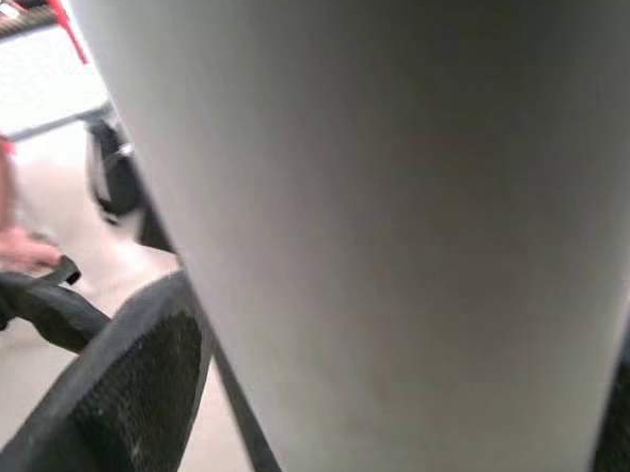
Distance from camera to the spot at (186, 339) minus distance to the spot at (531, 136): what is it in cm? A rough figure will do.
4
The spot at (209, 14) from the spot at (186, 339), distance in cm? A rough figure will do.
6
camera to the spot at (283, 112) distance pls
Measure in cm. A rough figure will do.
4
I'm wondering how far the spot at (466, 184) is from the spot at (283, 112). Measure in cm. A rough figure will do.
2
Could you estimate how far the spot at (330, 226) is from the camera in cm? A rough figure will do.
5
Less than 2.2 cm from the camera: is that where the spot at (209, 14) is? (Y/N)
N
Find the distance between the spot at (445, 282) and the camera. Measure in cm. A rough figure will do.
5
